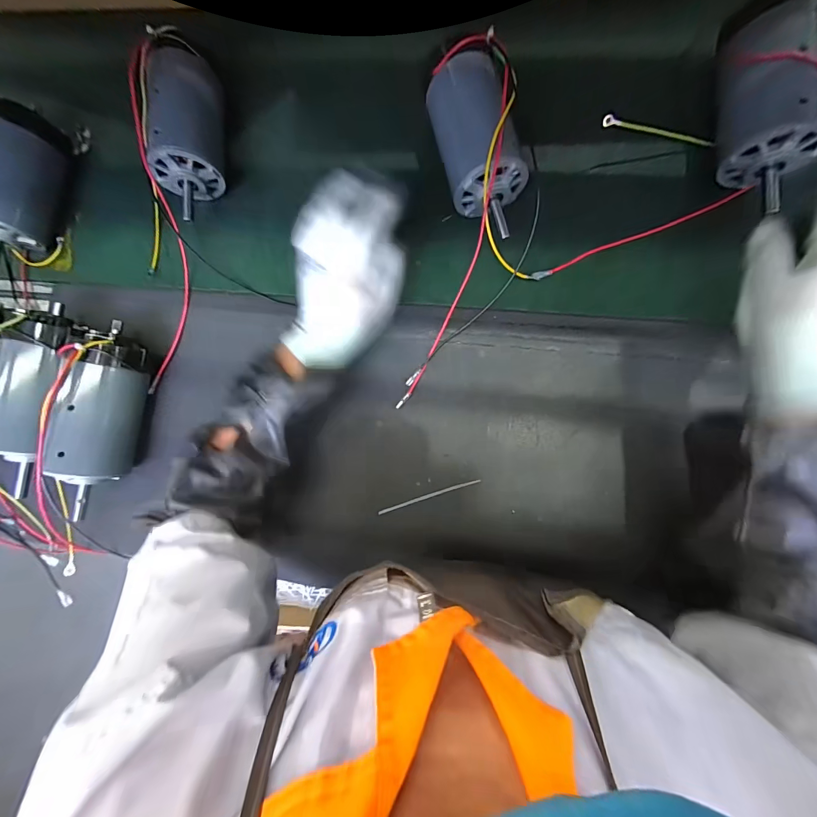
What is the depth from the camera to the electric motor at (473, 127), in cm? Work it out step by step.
Opposite edges: (454, 53), (506, 237)
True span parallel to the image plane ≈ 20.8 cm
Span in the image = √((506 − 454)² + (237 − 53)²) = 191 px
Focal length ≈ 350 px
Depth = focal length × true span / span in the image = 350 × 20.8 / 191 = 38.1 cm
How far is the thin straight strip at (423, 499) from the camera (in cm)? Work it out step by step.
Opposite edges: (378, 513), (480, 479)
True span parallel to the image plane ≈ 12.5 cm
Span in the image = √((480 − 378)² + (513 − 479)²) = 108 px
Depth = focal length × true span / span in the image = 350 × 12.5 / 108 = 40.5 cm
